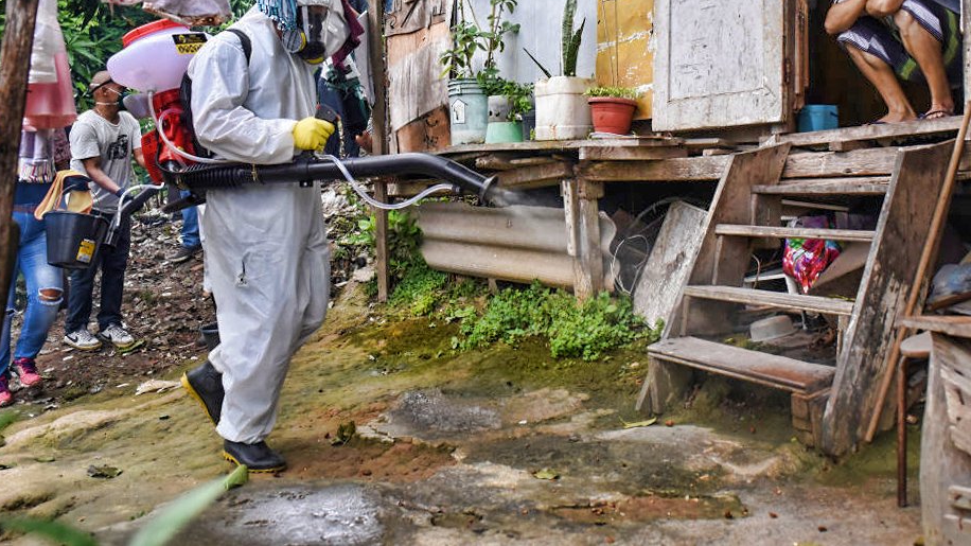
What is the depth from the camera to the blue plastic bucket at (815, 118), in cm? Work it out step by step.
Opposite edges: (798, 118), (839, 118)
Physical size parallel to the image plane ≈ 23.0 cm
Apparent size = 839 - 798 = 41 px
Focal length ≈ 820 px
Depth = focal length * physical size / apparent size = 820 * 23.0 / 41 = 460.0 cm
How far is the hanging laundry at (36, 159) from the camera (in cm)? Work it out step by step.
Opposite edges: (36, 130), (36, 182)
Physical size parallel to the image plane ≈ 39.0 cm
Apparent size = 182 - 130 = 52 px
Depth = focal length * physical size / apparent size = 820 * 39.0 / 52 = 615.0 cm
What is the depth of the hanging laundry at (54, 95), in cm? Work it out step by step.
Opposite edges: (56, 54), (56, 129)
Physical size parallel to the image plane ≈ 30.6 cm
Apparent size = 129 - 54 = 75 px
Depth = focal length * physical size / apparent size = 820 * 30.6 / 75 = 334.6 cm
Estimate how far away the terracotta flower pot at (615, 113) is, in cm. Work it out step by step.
Opposite edges: (588, 106), (637, 106)
Physical size parallel to the image plane ≈ 30.8 cm
Apparent size = 637 - 588 = 49 px
Depth = focal length * physical size / apparent size = 820 * 30.8 / 49 = 515.4 cm
